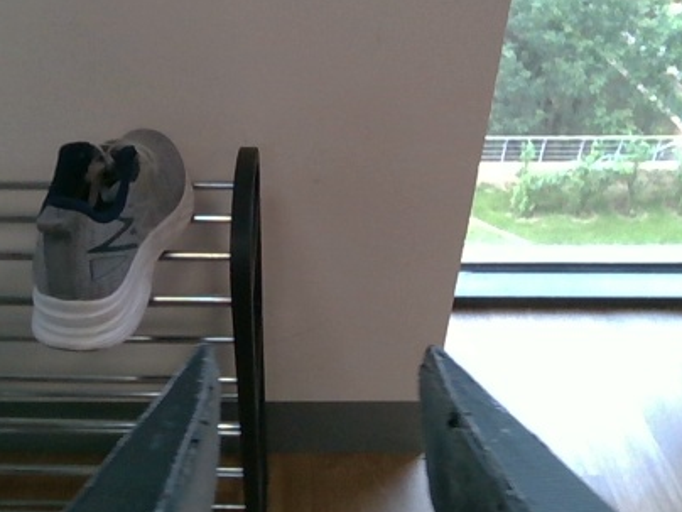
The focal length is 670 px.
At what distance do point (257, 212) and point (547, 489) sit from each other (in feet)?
1.677

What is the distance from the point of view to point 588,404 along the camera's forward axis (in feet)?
4.039

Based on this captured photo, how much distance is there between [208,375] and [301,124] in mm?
542

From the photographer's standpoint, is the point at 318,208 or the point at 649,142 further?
the point at 649,142

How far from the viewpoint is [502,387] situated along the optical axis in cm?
124.6

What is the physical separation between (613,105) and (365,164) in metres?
0.766

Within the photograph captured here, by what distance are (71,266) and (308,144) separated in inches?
10.46

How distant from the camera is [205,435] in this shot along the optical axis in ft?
0.275

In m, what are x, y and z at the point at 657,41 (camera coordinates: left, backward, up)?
(-0.527, -1.163, 0.361)

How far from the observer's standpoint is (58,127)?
59.4 cm

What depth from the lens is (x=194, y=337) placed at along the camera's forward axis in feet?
2.444

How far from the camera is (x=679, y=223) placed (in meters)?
1.422

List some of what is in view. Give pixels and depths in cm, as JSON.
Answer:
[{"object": "sneaker", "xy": [105, 240], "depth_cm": 45.4}]

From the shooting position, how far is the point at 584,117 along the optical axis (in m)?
1.250

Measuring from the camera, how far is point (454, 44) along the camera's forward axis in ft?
1.916

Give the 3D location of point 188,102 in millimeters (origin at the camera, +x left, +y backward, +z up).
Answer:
(138, -590, 139)

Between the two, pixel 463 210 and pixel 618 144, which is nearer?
pixel 463 210

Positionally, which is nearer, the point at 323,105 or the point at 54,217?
the point at 54,217
